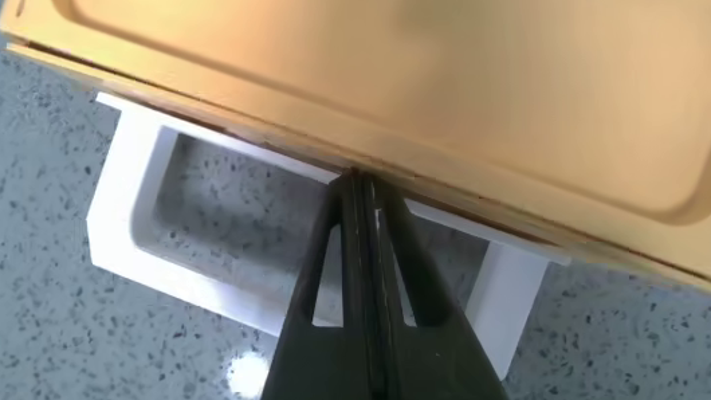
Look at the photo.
What depth does the camera see pixel column 78, row 376 at in centimeters? No need to be exact. Reply in plain English.
Answer:
I'd estimate 18 cm.
What depth does the camera see pixel column 142, row 48 at in centimeters? No need to be exact. Reply in plain English.
Answer:
I'd estimate 11 cm.
What depth does the camera see pixel column 550, row 312 at in centimeters? No need to be exact. Reply in plain English.
Answer:
I'd estimate 18 cm.
